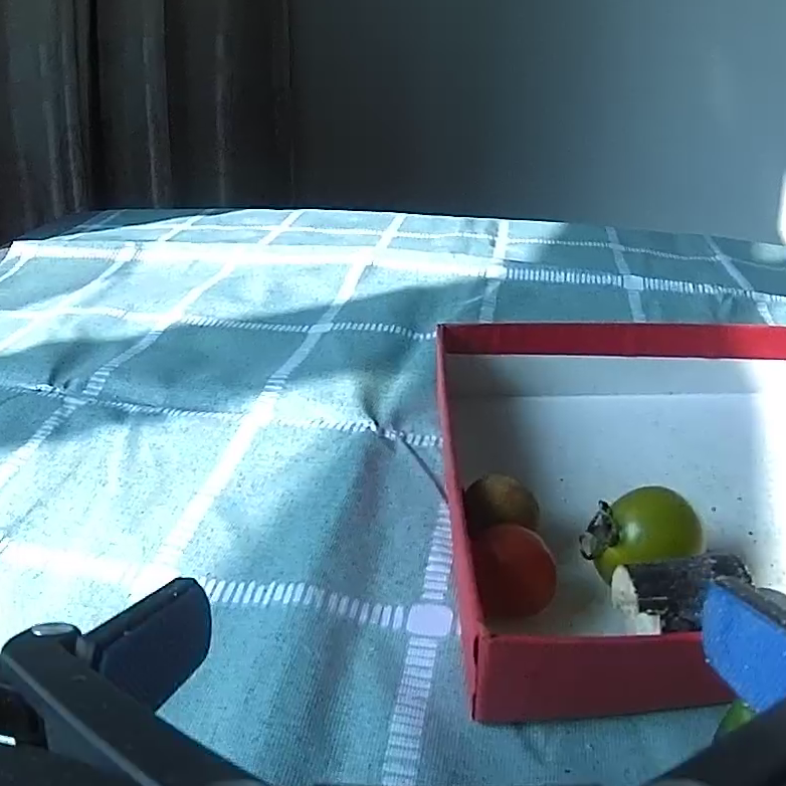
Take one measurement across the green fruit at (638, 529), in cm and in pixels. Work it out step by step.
Real span ≈ 3.6 cm
Edges: (581, 548), (695, 511)
Span in pixels = √((695 - 581)² + (548 - 511)²) = 120 px
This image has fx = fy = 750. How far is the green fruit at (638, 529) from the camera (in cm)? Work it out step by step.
Distance from the camera = focal length × real span / span in pixels = 750 × 3.6 / 120 = 22.5 cm
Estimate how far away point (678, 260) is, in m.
0.563
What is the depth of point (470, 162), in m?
1.214
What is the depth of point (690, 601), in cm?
18.0
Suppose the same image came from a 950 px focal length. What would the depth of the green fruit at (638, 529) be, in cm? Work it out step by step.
Distance from the camera = focal length × real span / span in pixels = 950 × 3.6 / 120 = 28.5 cm
